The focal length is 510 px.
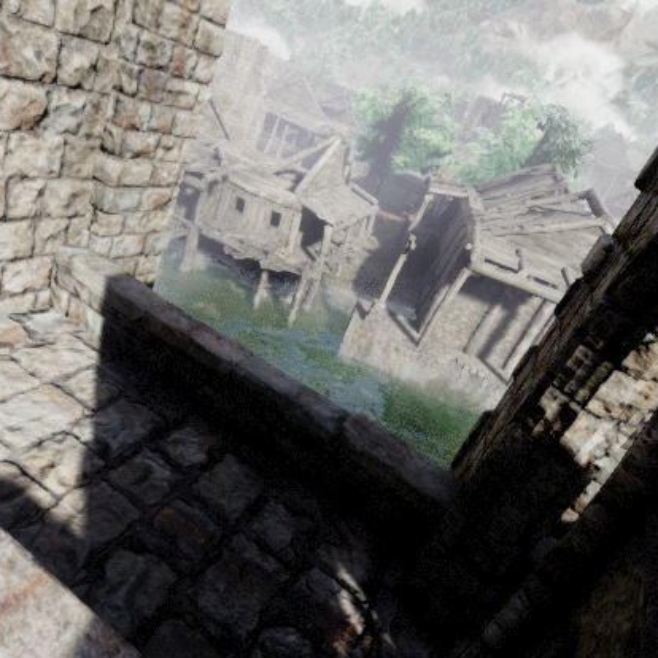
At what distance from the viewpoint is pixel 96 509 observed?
388cm

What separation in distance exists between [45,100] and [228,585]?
4.74m

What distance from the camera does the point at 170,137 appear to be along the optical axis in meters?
6.10

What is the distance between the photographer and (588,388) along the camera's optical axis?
339 cm

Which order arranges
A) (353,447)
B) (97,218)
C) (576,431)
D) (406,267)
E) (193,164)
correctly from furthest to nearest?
(406,267)
(193,164)
(97,218)
(353,447)
(576,431)

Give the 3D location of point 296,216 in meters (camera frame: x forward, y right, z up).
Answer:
(28.15, -1.94, 6.21)

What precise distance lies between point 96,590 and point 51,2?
4903mm

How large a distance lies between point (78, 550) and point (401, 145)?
4611 centimetres

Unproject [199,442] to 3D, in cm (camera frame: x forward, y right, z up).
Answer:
(505, -134, -116)

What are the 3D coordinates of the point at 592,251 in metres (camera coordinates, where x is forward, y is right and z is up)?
(5.04, 2.38, 0.71)

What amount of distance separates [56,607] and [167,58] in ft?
17.5

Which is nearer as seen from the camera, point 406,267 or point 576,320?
point 576,320

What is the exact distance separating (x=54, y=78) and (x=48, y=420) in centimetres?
330

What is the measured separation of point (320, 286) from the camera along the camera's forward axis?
3166 cm

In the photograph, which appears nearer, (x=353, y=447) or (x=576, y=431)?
(x=576, y=431)

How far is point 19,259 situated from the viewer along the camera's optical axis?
534 cm

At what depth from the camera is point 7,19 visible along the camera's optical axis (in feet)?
13.1

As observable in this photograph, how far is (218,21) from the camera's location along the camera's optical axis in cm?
582

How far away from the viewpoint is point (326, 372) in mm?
23562

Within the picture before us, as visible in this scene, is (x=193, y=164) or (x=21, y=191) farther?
(x=193, y=164)

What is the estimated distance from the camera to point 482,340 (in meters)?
27.7

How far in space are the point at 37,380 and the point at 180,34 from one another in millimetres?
4023

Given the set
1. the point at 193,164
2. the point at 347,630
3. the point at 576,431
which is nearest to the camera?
the point at 576,431
